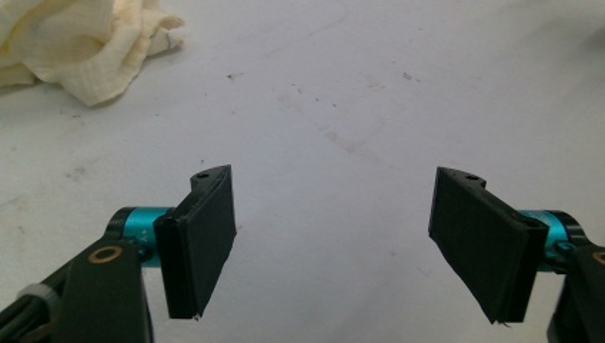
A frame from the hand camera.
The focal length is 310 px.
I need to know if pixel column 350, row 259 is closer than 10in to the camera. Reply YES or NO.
YES
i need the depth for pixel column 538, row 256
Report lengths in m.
0.067m
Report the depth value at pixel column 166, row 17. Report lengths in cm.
25.8cm
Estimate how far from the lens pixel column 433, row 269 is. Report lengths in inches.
6.4in
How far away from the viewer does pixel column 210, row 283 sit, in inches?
3.2in
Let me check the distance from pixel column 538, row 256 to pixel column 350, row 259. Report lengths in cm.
10.5cm
